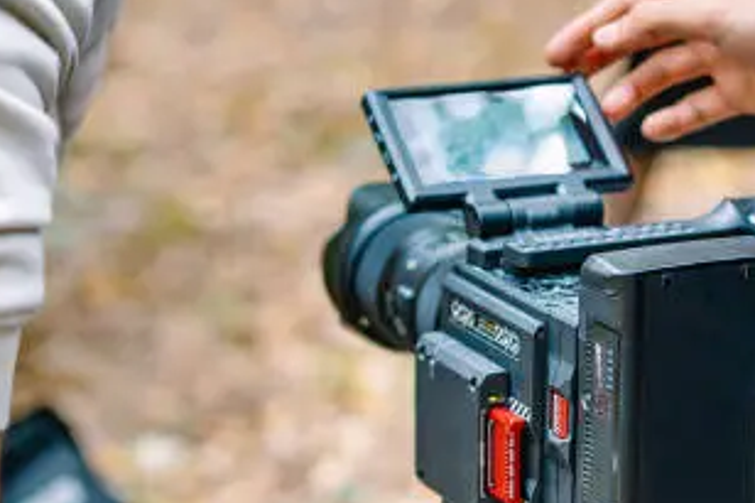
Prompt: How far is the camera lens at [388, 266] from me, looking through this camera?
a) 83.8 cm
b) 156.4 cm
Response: b)

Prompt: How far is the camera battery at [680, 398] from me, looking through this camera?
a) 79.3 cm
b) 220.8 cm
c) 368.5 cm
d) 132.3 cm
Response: d)

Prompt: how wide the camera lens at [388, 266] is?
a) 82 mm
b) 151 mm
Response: a)

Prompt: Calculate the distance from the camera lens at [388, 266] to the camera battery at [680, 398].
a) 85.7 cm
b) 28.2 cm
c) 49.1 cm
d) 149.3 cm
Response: b)

